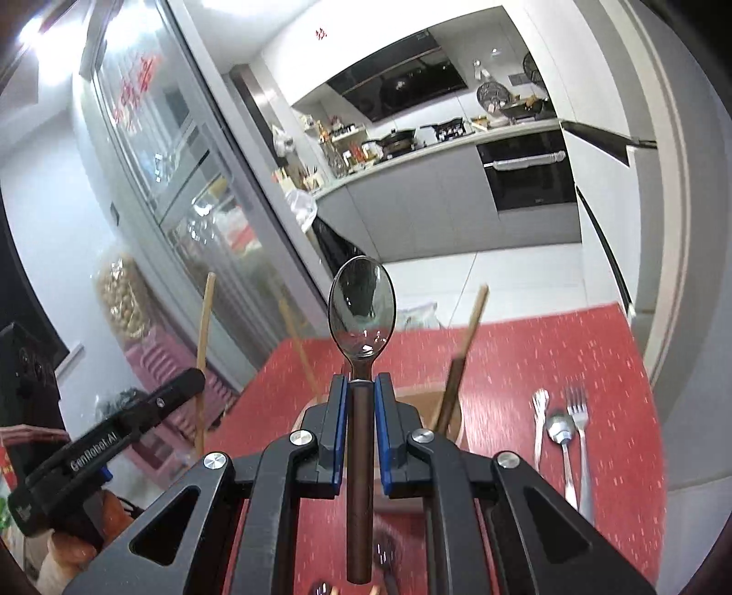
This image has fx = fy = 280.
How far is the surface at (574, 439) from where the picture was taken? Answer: 0.22 m.
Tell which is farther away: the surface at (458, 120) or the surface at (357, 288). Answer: The surface at (458, 120).
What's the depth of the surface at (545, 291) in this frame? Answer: 1.21 m.
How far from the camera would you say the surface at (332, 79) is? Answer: 1.58 m.
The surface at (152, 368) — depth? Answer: 1.16 m.
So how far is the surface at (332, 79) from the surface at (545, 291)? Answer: 2.05 m.
